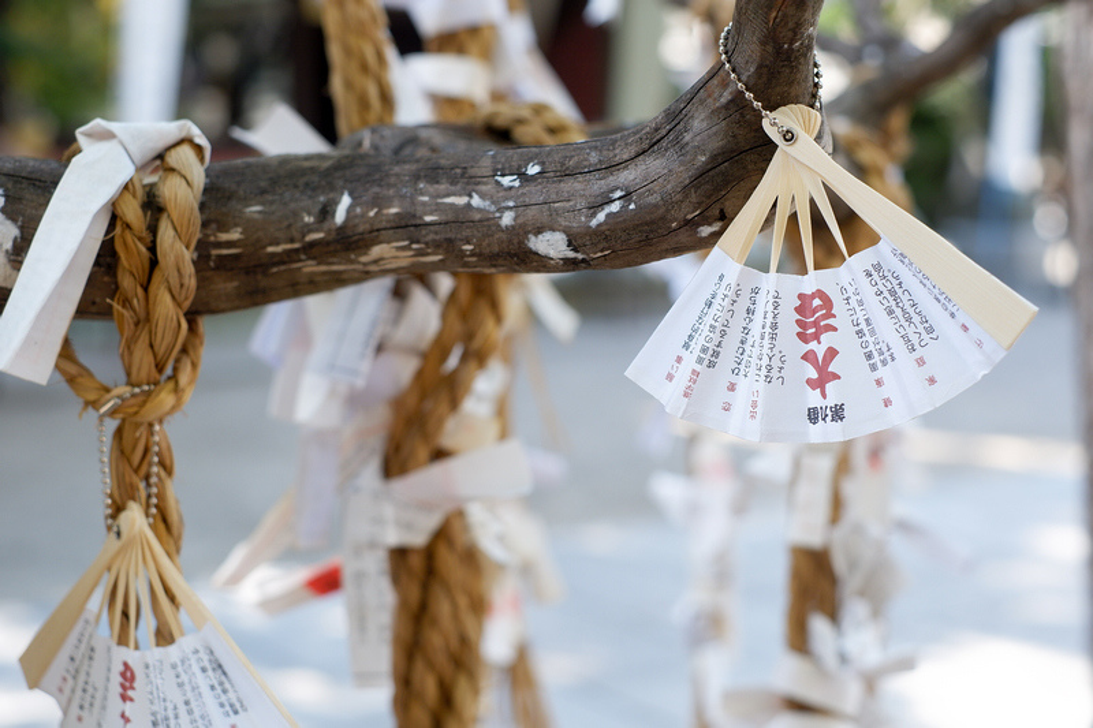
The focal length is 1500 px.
Query: I need to know which is nearer the camera, the white paper streamer at (528, 68) or the braided straw rope at (150, 343). Answer in a sentence.
Result: The braided straw rope is the nearer one.
Query: As seen in the photo, which lies farther from the camera: the folded white paper at (451, 75) or the paper fan charm at (827, 316)? Answer in a sentence.
Result: The folded white paper, it's more distant.
Query: Hey, how wide's the folded white paper at (451, 75)? Tell me briefly.
Result: Maybe 18 millimeters.
Query: What's the grasp width for the paper fan charm at (827, 316)? Tell me briefly.
Result: Probably around 94 millimeters.
Query: Find the true width of the braided straw rope at (150, 343). Tell me briefly.
Result: Close to 35 millimeters.
